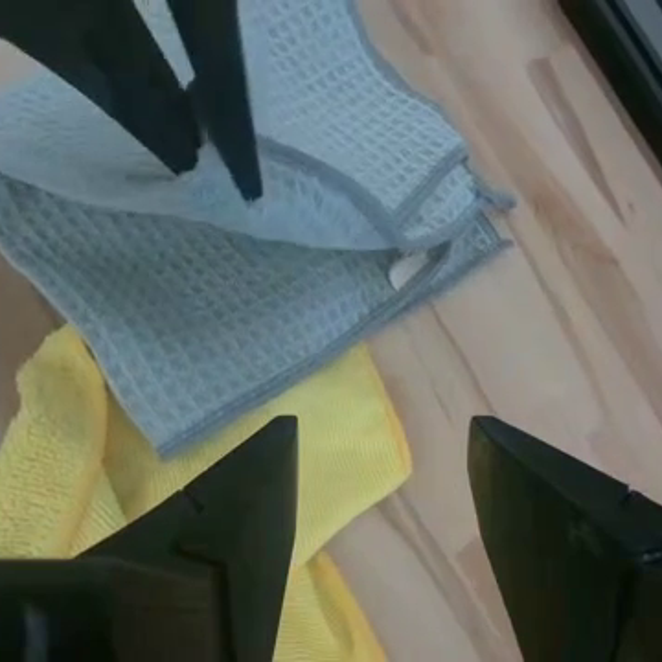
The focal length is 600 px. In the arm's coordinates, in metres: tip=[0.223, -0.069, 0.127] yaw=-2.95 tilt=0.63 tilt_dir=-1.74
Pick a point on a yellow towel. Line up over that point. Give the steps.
Yellow towel: pixel (59, 467)
Where the gripper would land: (267, 451)
Error right in the picture ≈ -0.075 m
Error up in the picture ≈ -0.008 m
Picture right, in the arm's axes = (cos(yaw), sin(yaw)) = (cos(-2.95), sin(-2.95)) = (-0.982, -0.190)
Picture up, in the arm's axes = (-sin(yaw), cos(yaw)) = (0.190, -0.982)
Move = error right * picture right + error up * picture up = -0.075 * (-0.982, -0.190) + (-0.008) * (0.190, -0.982) = (0.072, 0.022) m
Goal = tip + move = (0.223, -0.069) + (0.072, 0.022) = (0.295, -0.047) m
Distance to move = sqrt(0.072^2 + 0.022^2) = 0.075 m
Lined up before moving (within 0.02 m)? 0.075 >= 0.02, so no
